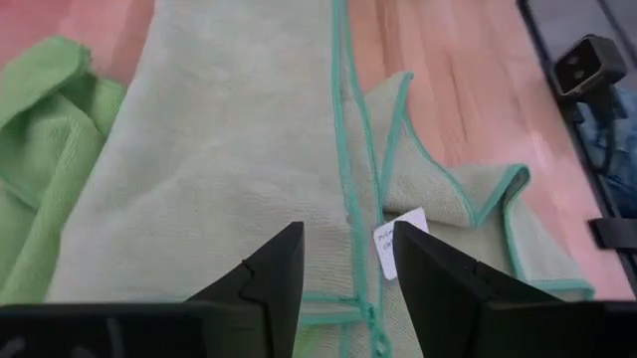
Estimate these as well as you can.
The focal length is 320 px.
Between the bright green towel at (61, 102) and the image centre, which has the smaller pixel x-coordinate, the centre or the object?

the object

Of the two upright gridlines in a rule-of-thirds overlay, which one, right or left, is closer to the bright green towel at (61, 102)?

left

